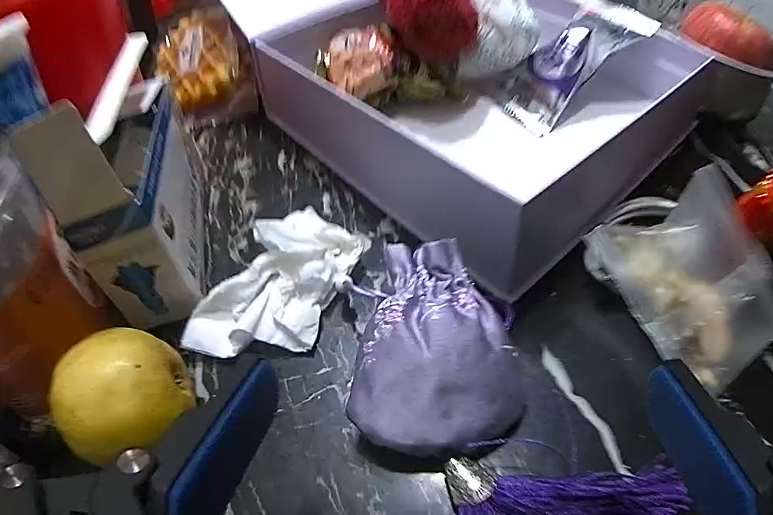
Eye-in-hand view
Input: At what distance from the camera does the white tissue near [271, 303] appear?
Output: The camera is 19.1 cm from the white tissue near [271, 303].
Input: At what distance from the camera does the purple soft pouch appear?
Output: The camera is 14.8 cm from the purple soft pouch.
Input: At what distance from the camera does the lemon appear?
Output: The camera is 12.1 cm from the lemon.
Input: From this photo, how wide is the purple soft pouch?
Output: Best guess: 5.7 cm.
